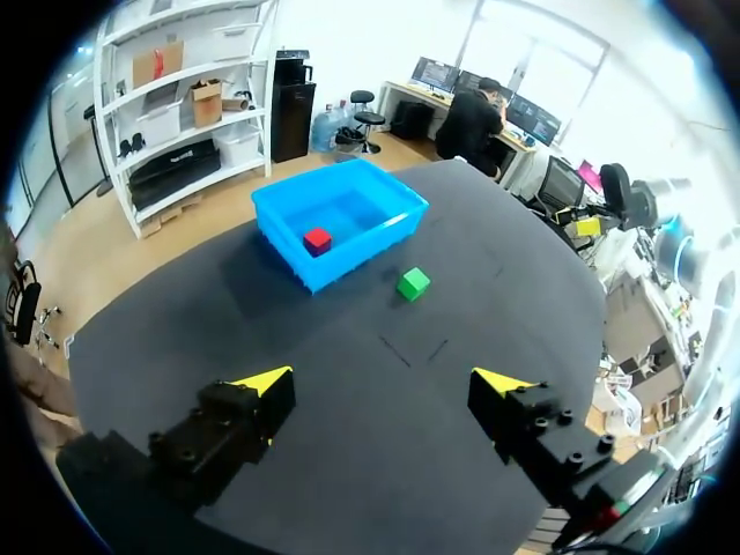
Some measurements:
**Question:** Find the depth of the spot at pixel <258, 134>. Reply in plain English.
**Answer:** From where the picture was taken, the spot at pixel <258, 134> is about 131.0 centimeters away.

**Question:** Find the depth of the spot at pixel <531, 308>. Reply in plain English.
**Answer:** From where the picture was taken, the spot at pixel <531, 308> is about 39.5 centimeters away.

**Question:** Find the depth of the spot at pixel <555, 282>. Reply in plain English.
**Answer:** From where the picture was taken, the spot at pixel <555, 282> is about 46.9 centimeters away.

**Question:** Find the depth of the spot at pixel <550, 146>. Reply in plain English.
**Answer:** From where the picture was taken, the spot at pixel <550, 146> is about 188.2 centimeters away.

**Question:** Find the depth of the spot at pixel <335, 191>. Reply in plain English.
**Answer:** From where the picture was taken, the spot at pixel <335, 191> is about 42.2 centimeters away.

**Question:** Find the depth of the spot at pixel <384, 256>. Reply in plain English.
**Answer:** From where the picture was taken, the spot at pixel <384, 256> is about 37.8 centimeters away.

